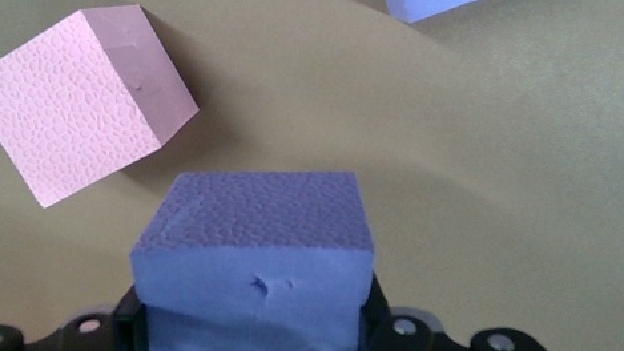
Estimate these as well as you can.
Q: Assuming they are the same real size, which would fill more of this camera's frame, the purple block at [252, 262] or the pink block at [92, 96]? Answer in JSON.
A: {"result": "the purple block"}
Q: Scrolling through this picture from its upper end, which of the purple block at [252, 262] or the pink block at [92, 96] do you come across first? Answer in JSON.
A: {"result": "the pink block"}
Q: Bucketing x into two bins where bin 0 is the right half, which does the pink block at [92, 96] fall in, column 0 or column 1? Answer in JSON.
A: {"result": "column 1"}
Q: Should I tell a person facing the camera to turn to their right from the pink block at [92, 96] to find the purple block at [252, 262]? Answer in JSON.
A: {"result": "no"}
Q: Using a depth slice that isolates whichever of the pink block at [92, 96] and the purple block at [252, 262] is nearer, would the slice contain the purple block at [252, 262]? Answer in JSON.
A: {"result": "yes"}
